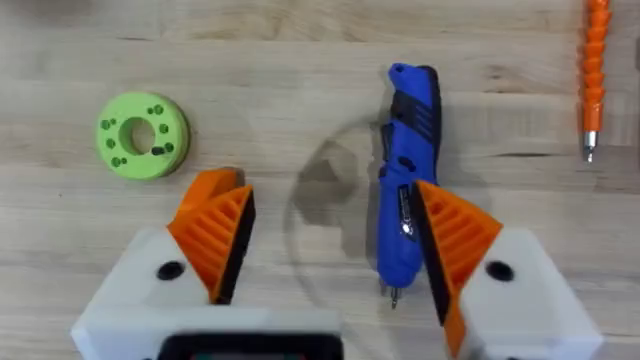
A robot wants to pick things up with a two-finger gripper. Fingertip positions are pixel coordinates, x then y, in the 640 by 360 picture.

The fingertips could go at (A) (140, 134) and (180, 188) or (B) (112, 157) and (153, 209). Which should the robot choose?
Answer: A

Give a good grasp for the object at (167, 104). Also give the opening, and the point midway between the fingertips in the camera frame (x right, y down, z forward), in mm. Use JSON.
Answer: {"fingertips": [[148, 133], [150, 84]], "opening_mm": 51, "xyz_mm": [-181, -68, 377]}

